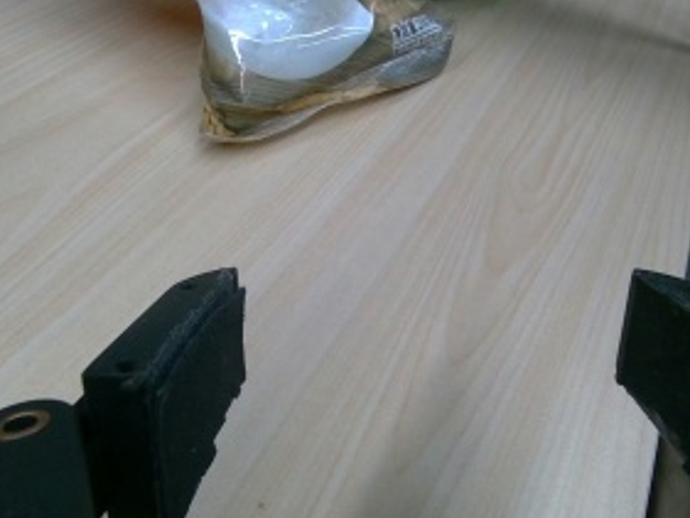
Tell me how far into the scene the point at column 3, row 381 sits, measured from the camera. Answer in a sentence.
=> The distance between the lens and the point at column 3, row 381 is 6.5 inches.
What is the distance between the point at column 480, row 244 and the point at column 3, row 381, measured point to point? Answer in a sentence.
=> From the point at column 480, row 244 to the point at column 3, row 381 it is 6.5 inches.
Does the camera see the point at column 489, row 389 from a shorter distance than the point at column 236, row 374? Write 1 for yes and 0 for no.
=> 0
In three-dimensional space, how far apart are the point at column 256, row 406 and the point at column 236, row 374? Answer in a sentence.
=> The distance separating the point at column 256, row 406 and the point at column 236, row 374 is roughly 2.8 inches.
Roughly how far is the point at column 372, row 443 from the point at column 489, row 389 in the actual scene? Answer in a sentence.
=> The point at column 372, row 443 and the point at column 489, row 389 are 1.7 inches apart.
Which is closer: the point at column 480, row 244, the point at column 372, row 443? Answer in a sentence.
=> The point at column 480, row 244 and the point at column 372, row 443 differ in depth, and the closer of them is the point at column 372, row 443.
camera distance: the point at column 256, row 406 less than the point at column 477, row 131? Write 1 for yes and 0 for no.
=> 1
